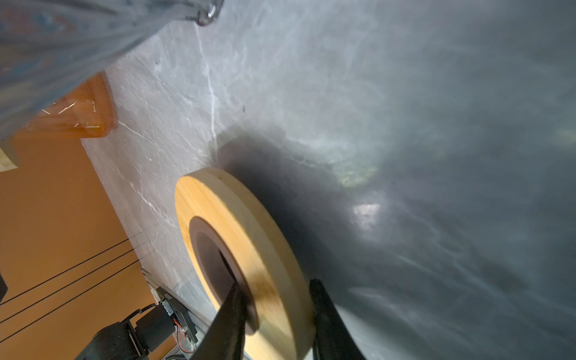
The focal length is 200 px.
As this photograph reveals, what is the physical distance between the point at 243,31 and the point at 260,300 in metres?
0.09

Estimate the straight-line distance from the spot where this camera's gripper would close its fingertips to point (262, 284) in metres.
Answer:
0.03

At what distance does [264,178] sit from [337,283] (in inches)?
2.16

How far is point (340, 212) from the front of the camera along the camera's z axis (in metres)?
0.07

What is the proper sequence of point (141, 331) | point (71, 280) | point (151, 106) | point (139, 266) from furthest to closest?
point (139, 266) → point (71, 280) → point (141, 331) → point (151, 106)

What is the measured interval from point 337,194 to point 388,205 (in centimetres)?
1.7

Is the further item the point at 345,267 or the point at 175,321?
the point at 175,321

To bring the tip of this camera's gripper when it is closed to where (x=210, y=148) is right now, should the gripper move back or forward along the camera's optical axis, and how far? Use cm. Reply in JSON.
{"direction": "forward", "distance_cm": 2.6}

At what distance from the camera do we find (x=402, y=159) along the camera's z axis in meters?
0.06

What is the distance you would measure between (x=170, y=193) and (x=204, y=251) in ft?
0.37

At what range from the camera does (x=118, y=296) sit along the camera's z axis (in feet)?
2.03

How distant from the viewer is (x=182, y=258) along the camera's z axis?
0.25 m

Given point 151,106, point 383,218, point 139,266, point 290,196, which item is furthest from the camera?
point 139,266

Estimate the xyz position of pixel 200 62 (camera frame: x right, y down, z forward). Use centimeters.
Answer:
(-4.0, -5.2, 10.0)

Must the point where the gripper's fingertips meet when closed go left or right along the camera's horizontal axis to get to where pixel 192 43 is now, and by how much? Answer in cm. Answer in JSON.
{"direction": "left", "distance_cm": 4.2}

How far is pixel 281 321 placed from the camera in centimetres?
6.7

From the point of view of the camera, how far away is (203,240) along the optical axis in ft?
0.34

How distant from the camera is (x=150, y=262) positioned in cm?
46.0

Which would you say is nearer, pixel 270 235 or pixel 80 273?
pixel 270 235

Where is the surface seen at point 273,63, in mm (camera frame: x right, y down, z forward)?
(-3, -37, 73)

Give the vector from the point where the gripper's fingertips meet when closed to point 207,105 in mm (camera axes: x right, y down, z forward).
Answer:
(-38, -85, 14)

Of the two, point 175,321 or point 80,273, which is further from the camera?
point 80,273

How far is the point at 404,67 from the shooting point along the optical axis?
4.9cm

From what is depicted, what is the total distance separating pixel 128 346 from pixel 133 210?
0.23 metres

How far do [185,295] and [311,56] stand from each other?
0.37 metres

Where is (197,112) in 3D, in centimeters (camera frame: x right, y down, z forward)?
(-4.9, -3.4, 11.7)

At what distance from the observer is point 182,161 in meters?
0.15
